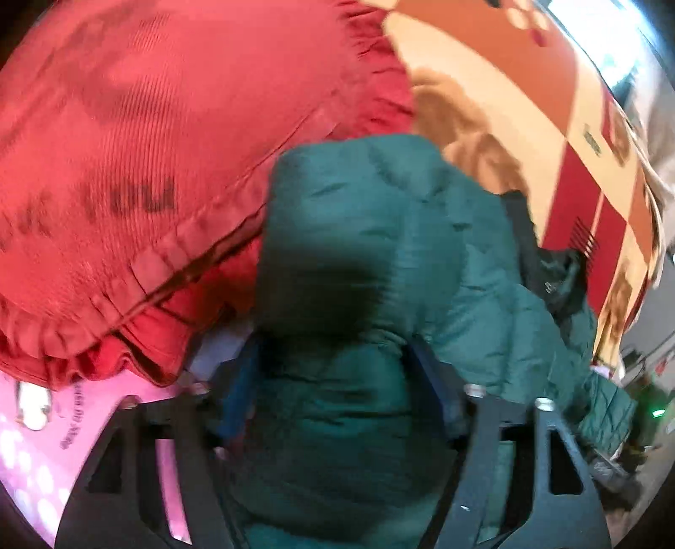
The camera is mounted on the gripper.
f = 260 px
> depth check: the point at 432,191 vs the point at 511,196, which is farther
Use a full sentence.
Seen from the camera, of the point at 432,191 and the point at 511,196 the further one is the point at 511,196.
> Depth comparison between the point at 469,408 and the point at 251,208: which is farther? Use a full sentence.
Comparing the point at 469,408 with the point at 251,208, the object at greater depth is the point at 251,208.
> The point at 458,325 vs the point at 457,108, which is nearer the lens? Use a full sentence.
Of the point at 458,325 and the point at 457,108, the lower depth value goes to the point at 458,325.
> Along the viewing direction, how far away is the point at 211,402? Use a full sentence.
The estimated depth of the point at 211,402 from the camera is 6.9cm.
